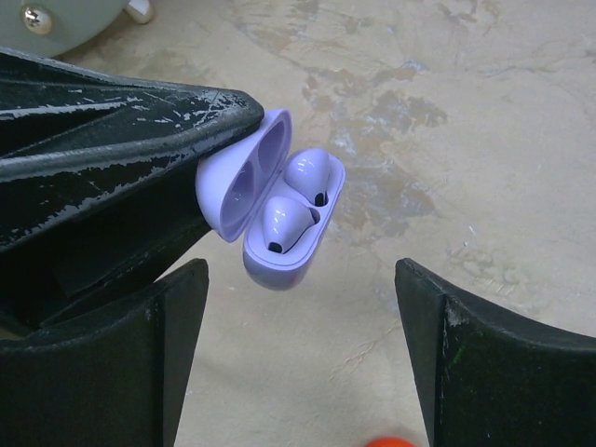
<question>depth of the spot at (371, 252)
Roughly is fine.</question>
<answer>271 millimetres</answer>
<question>How far is the spot at (371, 252) located from the spot at (194, 403)? Roughly is fine.</question>
<answer>161 millimetres</answer>
<question>What's the depth of the spot at (556, 212) in this frame? Roughly is fine.</question>
<answer>272 millimetres</answer>
<question>Is the camera more than 170 millimetres away from the spot at (426, 184)?</question>
<answer>yes</answer>
<question>Guess how far the spot at (62, 335) is from the lens. Roughly is fine.</question>
<answer>73 millimetres</answer>
<question>what depth is the spot at (469, 120) at
Roughly is fine.</question>
<answer>304 millimetres</answer>
<question>Please report the distance between the lens and the spot at (521, 300). Roughly is fine.</question>
<answer>253 millimetres</answer>
